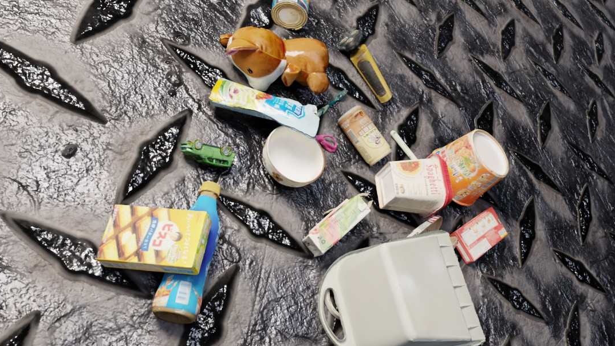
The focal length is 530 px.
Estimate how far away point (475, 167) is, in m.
1.11
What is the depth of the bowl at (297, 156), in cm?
94.0
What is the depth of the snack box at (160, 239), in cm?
74.0
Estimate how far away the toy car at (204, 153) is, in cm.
86.5
